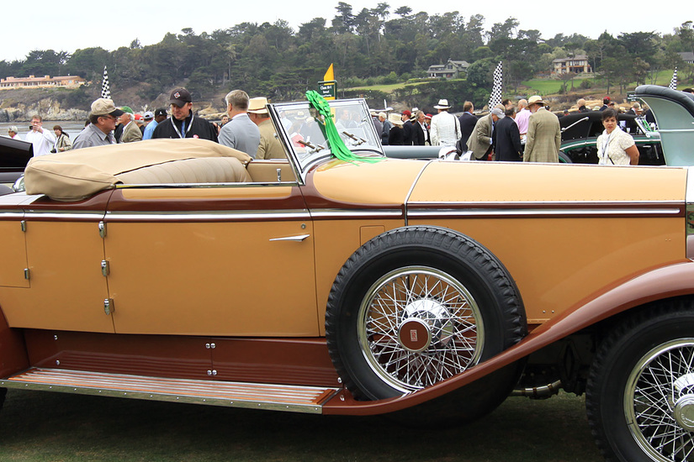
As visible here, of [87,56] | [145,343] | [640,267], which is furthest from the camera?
[87,56]

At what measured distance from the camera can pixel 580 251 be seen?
3.65 meters

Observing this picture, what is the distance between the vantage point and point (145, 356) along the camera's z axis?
14.2ft

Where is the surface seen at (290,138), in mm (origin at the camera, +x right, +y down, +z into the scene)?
(-282, -468, 4128)

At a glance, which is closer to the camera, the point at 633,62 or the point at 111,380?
the point at 111,380

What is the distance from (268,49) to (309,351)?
3764cm

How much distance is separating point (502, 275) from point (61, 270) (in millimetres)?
2260

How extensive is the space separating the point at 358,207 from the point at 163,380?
1.34m

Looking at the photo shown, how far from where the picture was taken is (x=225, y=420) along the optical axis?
15.5 ft

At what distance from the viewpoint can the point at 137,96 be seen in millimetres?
46329

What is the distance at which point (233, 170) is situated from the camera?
4907mm

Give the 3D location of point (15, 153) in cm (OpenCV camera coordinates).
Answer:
(-409, -97, 1025)

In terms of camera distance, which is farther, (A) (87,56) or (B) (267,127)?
(A) (87,56)

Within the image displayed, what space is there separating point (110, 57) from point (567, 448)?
6232cm

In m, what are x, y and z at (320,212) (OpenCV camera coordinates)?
(-0.12, -0.09, 3.85)

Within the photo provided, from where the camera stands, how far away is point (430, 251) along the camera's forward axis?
3.50 meters

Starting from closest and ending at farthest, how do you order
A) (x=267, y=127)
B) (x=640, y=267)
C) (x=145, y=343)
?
(x=640, y=267)
(x=145, y=343)
(x=267, y=127)

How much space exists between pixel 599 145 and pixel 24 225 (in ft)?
24.3

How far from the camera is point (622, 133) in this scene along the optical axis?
977cm

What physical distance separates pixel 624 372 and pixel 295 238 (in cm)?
156

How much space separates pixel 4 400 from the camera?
15.9 feet

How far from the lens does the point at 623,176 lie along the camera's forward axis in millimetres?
3841

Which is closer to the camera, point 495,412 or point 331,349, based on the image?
point 331,349
